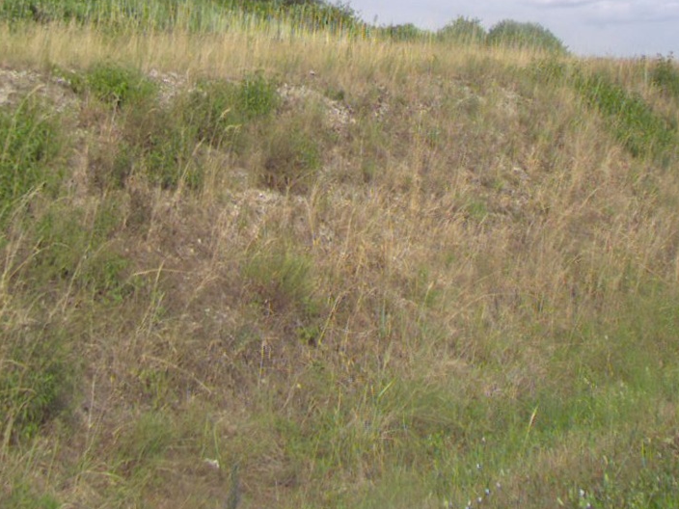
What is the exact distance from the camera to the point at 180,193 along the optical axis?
739 centimetres

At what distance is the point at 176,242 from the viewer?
6.97 m

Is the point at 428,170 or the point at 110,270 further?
the point at 428,170

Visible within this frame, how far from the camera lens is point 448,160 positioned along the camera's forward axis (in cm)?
1048

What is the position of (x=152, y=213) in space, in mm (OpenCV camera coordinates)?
(-1368, -282, 6953)

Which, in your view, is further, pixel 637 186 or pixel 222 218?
pixel 637 186

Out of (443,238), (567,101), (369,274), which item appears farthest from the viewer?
(567,101)

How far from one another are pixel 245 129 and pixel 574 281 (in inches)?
132

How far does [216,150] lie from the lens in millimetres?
8218

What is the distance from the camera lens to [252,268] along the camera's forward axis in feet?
22.5

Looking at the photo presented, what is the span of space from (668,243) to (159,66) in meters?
6.09

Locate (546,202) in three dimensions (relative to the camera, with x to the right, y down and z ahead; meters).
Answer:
(2.25, -0.56, 10.79)

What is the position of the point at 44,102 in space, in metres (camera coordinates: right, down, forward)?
(-2.19, -1.07, 6.88)

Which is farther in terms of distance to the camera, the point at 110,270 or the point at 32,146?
the point at 32,146

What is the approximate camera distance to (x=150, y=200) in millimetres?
7051

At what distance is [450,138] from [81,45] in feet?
13.9

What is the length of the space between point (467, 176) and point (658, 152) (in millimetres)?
5478

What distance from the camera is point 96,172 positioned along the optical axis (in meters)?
7.13

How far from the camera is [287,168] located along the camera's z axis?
27.5 ft

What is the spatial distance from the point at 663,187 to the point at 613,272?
3.60 m

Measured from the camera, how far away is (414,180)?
957 cm

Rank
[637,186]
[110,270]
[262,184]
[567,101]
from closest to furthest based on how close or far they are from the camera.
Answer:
[110,270], [262,184], [637,186], [567,101]

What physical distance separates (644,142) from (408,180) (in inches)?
236
